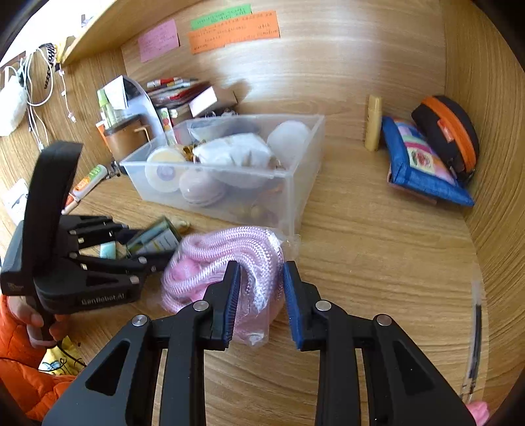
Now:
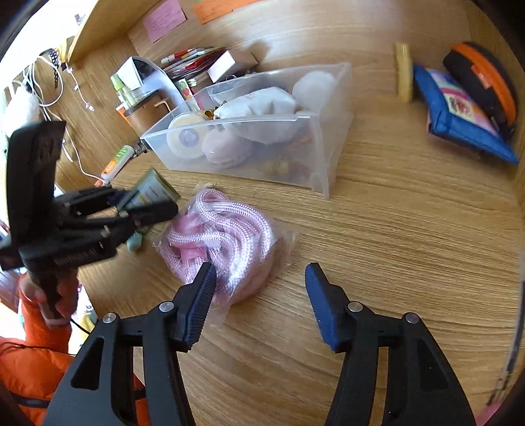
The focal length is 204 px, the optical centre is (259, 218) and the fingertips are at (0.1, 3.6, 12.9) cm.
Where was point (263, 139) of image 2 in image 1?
[238, 184]
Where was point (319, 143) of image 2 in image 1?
[290, 196]
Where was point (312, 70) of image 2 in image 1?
[288, 120]
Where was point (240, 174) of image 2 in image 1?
[213, 214]
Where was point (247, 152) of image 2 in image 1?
[221, 194]
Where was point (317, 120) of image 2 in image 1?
[292, 178]
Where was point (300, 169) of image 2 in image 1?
[270, 216]
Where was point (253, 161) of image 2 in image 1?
[226, 203]
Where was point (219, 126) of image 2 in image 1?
[198, 168]
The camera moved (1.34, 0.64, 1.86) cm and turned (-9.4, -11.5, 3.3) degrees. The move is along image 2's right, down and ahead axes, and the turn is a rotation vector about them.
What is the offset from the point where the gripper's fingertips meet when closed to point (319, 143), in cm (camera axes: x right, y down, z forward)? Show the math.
In image 1: (290, 196)
Lens distortion: too large to triangulate
Depth ~ 12.4 cm
Right of the camera ~ 4.0 cm
Down from the camera ~ -4.9 cm
From the fingertips = (right, down, depth) - fingertips = (4.0, -4.9, 12.4) - (0.1, 3.6, 12.9) = (3.9, -8.5, -0.5) cm
Would closing now pinch that exact spot? no
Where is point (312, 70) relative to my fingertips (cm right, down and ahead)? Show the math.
In image 1: (288, 120)
Lens distortion: too large to triangulate
Depth ~ 20.3 cm
Right of the camera ~ 6.9 cm
Down from the camera ~ -18.9 cm
From the fingertips = (right, down, depth) - fingertips = (6.9, -18.9, 20.3) - (0.1, 3.6, 12.9) = (6.8, -22.5, 7.4) cm
Would closing now pinch that exact spot? no
